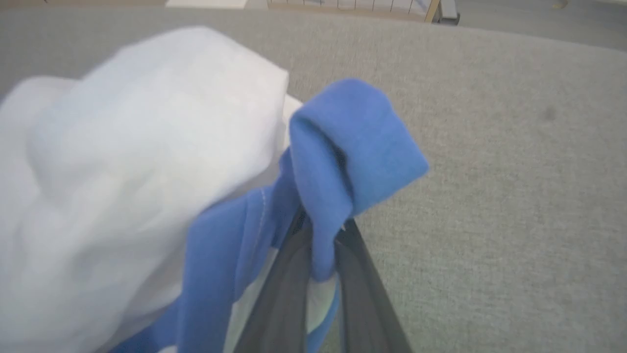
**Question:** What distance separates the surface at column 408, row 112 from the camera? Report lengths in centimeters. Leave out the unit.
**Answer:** 16.7

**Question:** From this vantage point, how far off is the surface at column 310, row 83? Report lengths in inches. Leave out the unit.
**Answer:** 7.0

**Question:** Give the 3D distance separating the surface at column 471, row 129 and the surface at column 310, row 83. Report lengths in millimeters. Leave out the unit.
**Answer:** 116

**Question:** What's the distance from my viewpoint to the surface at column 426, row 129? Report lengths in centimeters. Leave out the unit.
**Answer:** 16.1

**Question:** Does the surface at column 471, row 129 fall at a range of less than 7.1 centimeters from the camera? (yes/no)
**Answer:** No

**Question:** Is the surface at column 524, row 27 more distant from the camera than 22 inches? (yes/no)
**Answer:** Yes

